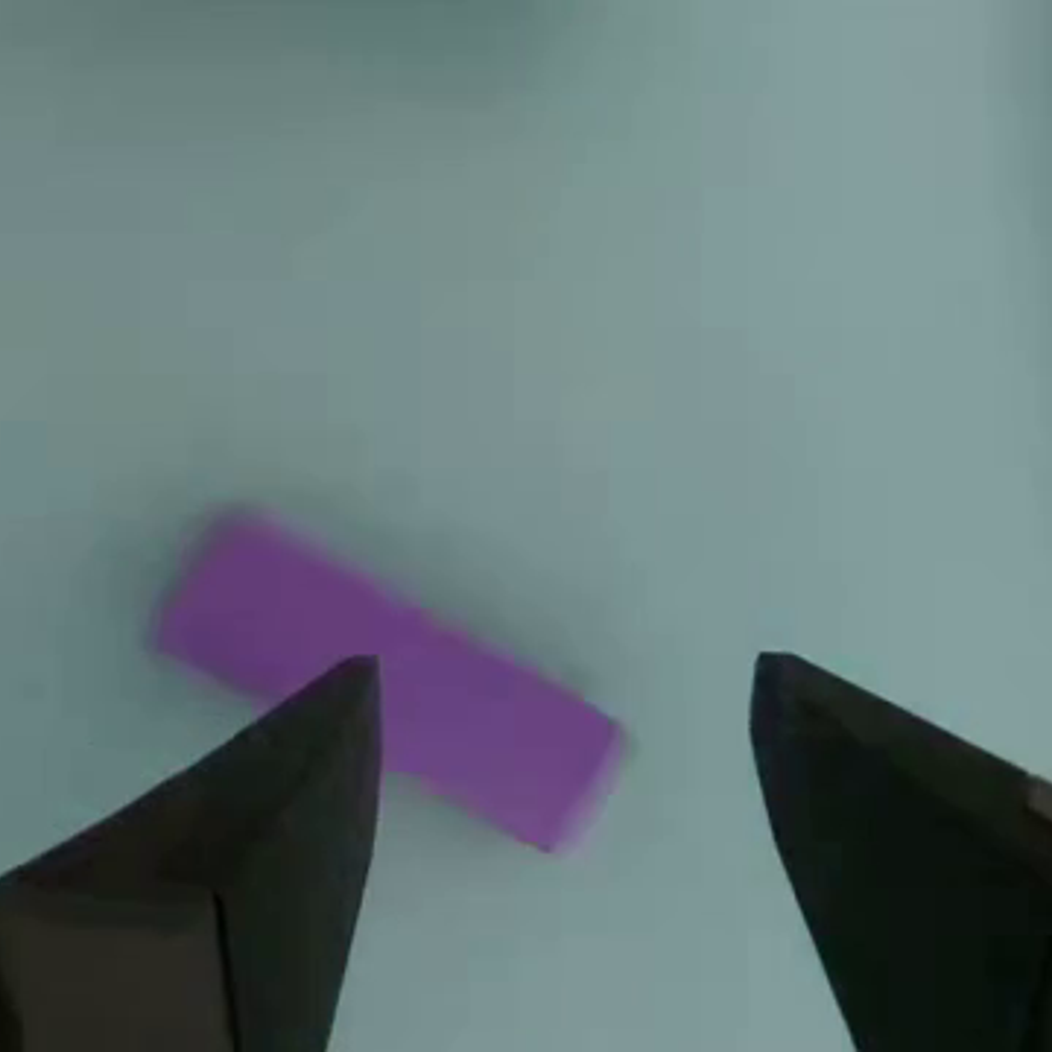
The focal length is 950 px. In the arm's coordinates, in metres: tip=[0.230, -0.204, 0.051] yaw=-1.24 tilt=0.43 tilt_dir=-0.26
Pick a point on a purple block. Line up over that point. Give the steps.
Purple block: pixel (276, 612)
Where the gripper would land: (464, 642)
Gap right in the picture ≈ -0.031 m
Gap up in the picture ≈ 0.005 m
Picture right, in the arm's axes = (cos(yaw), sin(yaw)) = (cos(-1.24), sin(-1.24)) = (0.325, -0.946)
Picture up, in the arm's axes = (-sin(yaw), cos(yaw)) = (0.946, 0.325)
Move = gap right * picture right + gap up * picture up = -0.031 * (0.325, -0.946) + 0.005 * (0.946, 0.325) = (-0.005, 0.031) m
Target = tip + move = (0.230, -0.204) + (-0.005, 0.031) = (0.225, -0.173) m
Distance to move = sqrt((-0.005)^2 + 0.031^2) = 0.031 m
Already lined up (within 0.02 m)? 0.031 >= 0.02, so no
